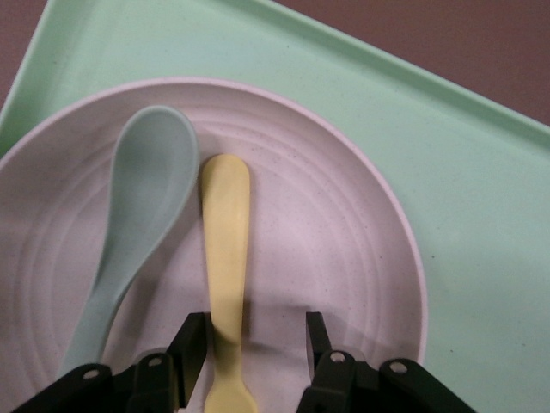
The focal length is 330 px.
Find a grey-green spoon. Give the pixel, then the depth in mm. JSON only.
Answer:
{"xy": [142, 216], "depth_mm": 141}

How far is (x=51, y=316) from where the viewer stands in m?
0.152

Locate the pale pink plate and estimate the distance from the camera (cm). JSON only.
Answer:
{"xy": [335, 249], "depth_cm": 15.9}

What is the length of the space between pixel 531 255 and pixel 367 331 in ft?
0.301

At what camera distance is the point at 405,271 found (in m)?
0.142

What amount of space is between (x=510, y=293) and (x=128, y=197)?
0.188 meters

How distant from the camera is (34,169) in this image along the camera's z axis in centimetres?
13.6

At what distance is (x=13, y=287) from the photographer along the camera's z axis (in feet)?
0.480

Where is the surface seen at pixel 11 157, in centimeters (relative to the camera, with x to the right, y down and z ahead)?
(-10.4, -2.0, 12.9)

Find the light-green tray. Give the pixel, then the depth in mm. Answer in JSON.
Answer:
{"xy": [480, 206], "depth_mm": 165}

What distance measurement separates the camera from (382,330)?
0.153 metres

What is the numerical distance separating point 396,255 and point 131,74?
0.149 metres

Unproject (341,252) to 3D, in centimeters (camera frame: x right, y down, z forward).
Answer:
(3.1, 2.1, 15.9)

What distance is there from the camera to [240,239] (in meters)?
0.147

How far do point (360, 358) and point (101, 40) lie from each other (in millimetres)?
194

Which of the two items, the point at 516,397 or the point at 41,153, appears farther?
the point at 516,397

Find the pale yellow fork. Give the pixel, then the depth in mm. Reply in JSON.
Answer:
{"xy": [226, 216], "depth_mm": 146}

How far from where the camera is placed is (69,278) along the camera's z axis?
0.502ft

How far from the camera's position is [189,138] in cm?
13.3

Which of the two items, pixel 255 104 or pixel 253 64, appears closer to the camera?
pixel 255 104

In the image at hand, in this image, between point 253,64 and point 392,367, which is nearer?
point 392,367
